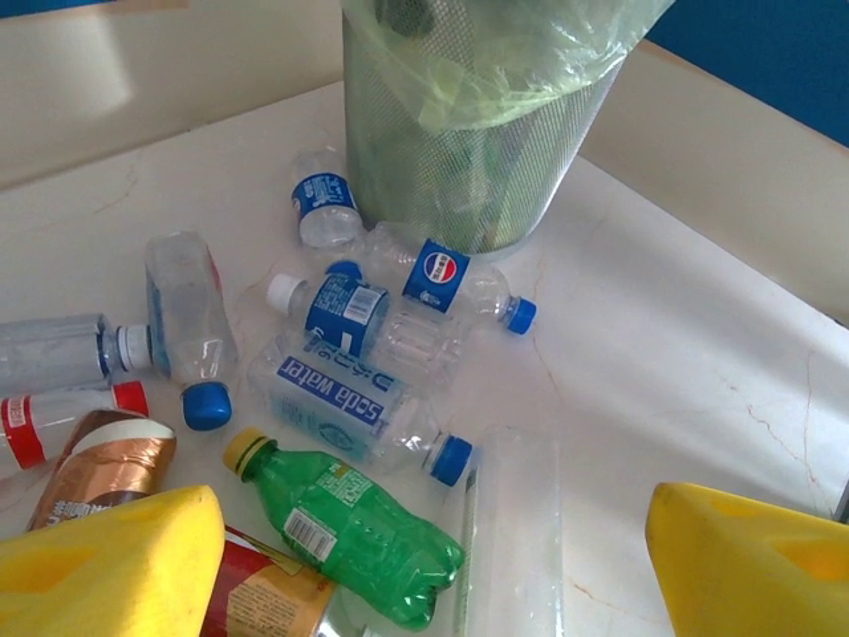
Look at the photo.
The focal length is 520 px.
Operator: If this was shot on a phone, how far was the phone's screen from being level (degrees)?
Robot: 39
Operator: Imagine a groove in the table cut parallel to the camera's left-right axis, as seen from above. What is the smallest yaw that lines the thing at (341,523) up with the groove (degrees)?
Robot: 31
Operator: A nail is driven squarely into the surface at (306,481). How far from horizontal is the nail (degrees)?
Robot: 69
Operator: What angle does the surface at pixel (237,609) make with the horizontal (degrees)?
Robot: 13
